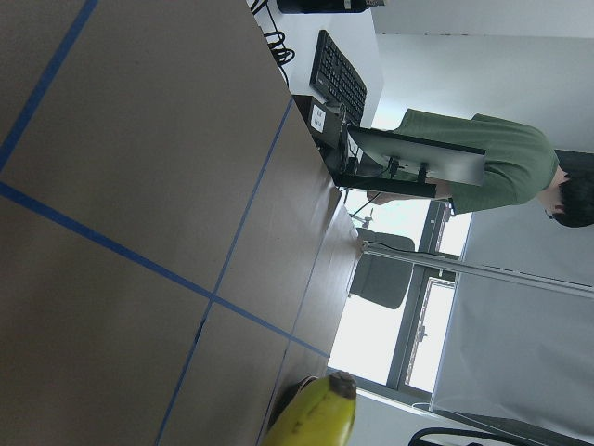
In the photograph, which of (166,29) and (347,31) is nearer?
(166,29)

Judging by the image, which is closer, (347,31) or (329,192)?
(329,192)

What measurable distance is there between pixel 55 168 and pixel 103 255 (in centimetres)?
11.3

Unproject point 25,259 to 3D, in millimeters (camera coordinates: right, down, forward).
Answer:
(-251, 32, 397)

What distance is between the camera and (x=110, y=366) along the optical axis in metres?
0.521

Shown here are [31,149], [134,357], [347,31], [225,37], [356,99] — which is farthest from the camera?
[356,99]

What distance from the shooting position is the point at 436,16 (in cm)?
206.7

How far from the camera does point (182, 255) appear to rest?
0.607 meters

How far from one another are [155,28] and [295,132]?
0.404m

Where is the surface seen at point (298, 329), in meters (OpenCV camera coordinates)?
(0.003, 0.262, 1.078)

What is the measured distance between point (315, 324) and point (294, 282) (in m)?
0.241

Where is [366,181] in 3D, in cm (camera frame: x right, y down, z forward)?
(20.3, -12.6, 126.5)

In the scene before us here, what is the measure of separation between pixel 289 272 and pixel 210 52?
51.8 centimetres

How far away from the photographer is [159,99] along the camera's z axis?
51.1 centimetres

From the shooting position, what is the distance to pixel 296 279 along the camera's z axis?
1.004 metres

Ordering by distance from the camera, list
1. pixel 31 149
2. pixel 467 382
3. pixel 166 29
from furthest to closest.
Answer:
pixel 467 382, pixel 166 29, pixel 31 149

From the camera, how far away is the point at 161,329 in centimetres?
59.5

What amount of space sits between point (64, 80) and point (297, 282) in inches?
27.80

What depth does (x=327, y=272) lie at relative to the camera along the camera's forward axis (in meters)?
1.198

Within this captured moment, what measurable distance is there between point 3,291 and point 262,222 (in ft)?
1.530

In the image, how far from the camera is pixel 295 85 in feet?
3.347

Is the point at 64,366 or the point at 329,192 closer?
the point at 64,366

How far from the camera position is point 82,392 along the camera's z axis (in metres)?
0.489
